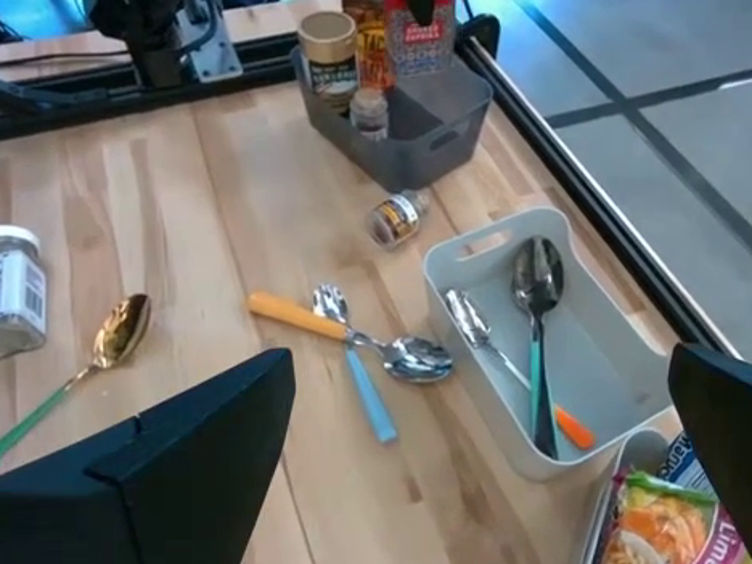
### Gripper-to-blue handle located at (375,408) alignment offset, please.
2.6 inches to the left, then 7.1 inches down

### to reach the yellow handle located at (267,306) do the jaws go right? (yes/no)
no

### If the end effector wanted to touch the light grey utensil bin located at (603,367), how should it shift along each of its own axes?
4.9 inches to the right, then 6.7 inches down, then 12.1 inches forward

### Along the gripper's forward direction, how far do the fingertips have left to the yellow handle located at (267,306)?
about 12.8 inches

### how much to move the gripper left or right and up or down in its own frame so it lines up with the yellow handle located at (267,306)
6.6 inches to the left, then 4.8 inches down

